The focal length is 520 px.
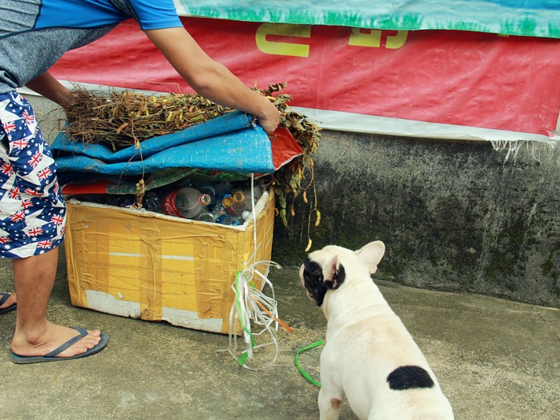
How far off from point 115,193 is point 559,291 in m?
2.80

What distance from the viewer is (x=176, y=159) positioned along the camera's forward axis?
248 centimetres

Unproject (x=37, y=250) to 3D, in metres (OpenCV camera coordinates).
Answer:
(-1.10, 0.18, 2.34)

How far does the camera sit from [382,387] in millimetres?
1729

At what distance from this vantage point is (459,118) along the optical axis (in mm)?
3095

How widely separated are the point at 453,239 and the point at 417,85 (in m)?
1.03

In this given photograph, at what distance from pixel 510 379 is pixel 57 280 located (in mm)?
2680

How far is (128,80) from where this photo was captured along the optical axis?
3.41 m

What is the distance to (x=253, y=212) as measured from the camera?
2.66m

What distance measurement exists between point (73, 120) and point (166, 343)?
129cm

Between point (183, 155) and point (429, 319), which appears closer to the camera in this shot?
point (183, 155)

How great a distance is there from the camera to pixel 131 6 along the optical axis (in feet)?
6.90

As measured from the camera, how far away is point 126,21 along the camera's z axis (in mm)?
3292

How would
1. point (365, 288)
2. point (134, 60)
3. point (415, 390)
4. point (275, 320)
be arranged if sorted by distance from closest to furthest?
point (415, 390), point (365, 288), point (275, 320), point (134, 60)

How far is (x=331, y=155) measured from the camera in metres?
3.38

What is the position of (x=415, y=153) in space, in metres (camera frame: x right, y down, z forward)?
(0.86, -0.36, 3.26)

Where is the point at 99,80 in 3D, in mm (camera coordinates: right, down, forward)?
(-1195, -856, 3432)

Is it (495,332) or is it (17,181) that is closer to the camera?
(17,181)

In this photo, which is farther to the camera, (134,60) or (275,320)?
(134,60)

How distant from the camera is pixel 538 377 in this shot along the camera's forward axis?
264 centimetres

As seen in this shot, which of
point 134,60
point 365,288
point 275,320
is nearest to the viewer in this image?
point 365,288

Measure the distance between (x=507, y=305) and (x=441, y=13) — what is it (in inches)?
74.0

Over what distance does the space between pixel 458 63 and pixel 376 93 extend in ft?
1.64
